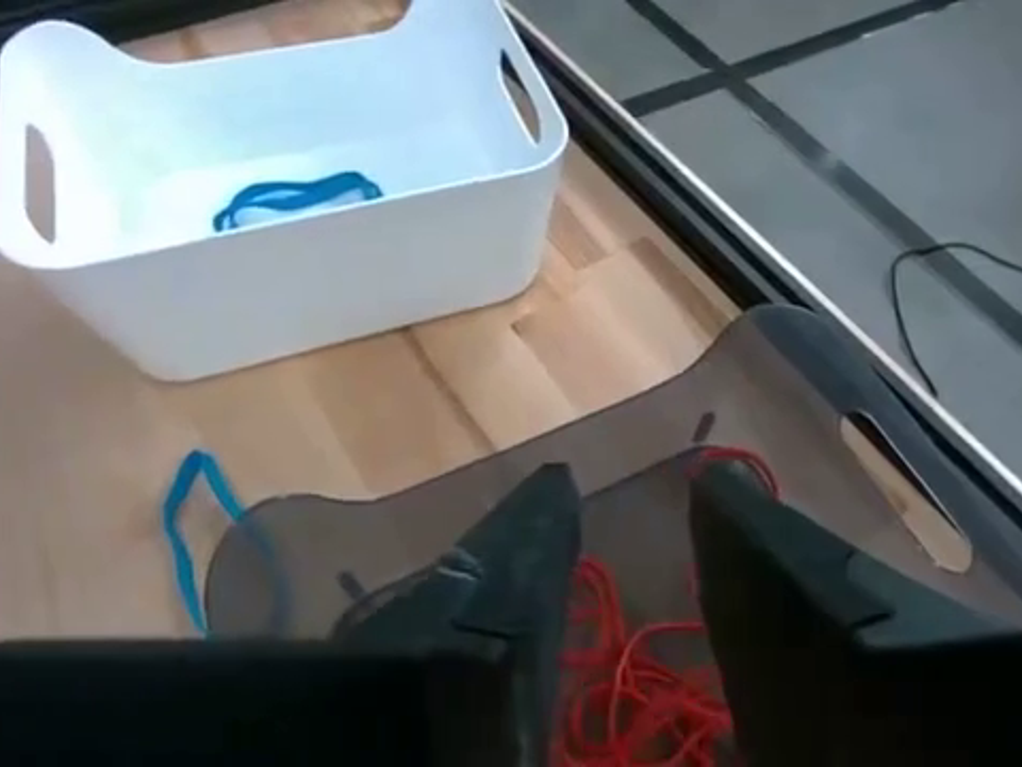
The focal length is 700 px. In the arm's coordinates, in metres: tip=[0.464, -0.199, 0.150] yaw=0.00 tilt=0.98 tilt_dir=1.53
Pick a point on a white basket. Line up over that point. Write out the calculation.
White basket: pixel (326, 243)
Spot straight below the gripper: (587, 689)
Error right in the image ≈ -0.096 m
Error up in the image ≈ 0.133 m
Image right, in the arm's axes = (cos(yaw), sin(yaw)) = (cos(0.00), sin(0.00)) = (1.000, 0.000)
Image up, in the arm's axes = (-sin(yaw), cos(yaw)) = (0.000, 1.000)
Move = error right * image right + error up * image up = -0.096 * (1.000, 0.000) + 0.133 * (0.000, 1.000) = (-0.096, 0.133) m
Target = tip + move = (0.464, -0.199) + (-0.096, 0.133) = (0.368, -0.066) m
Length of the move = sqrt((-0.096)^2 + 0.133^2) = 0.164 m
Lined up before moving (within 0.02 m)? 0.164 >= 0.02, so no
